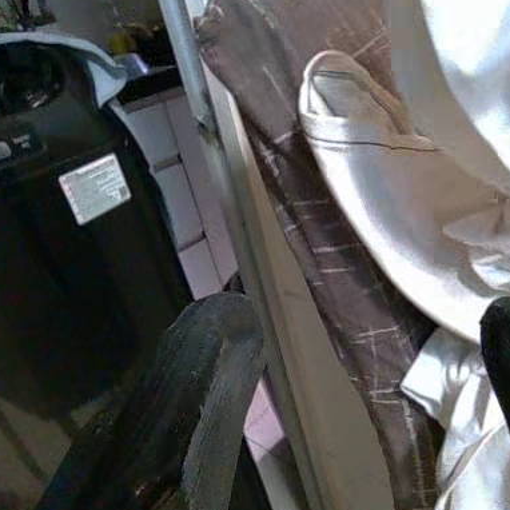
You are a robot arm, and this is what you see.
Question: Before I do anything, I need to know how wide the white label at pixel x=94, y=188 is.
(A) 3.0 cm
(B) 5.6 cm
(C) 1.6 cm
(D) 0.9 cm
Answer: (B) 5.6 cm

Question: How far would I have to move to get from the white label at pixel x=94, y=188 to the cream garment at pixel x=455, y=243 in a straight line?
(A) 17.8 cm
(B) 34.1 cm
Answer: (B) 34.1 cm

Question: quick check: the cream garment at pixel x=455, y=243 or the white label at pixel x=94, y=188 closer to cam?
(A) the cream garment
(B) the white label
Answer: (A) the cream garment

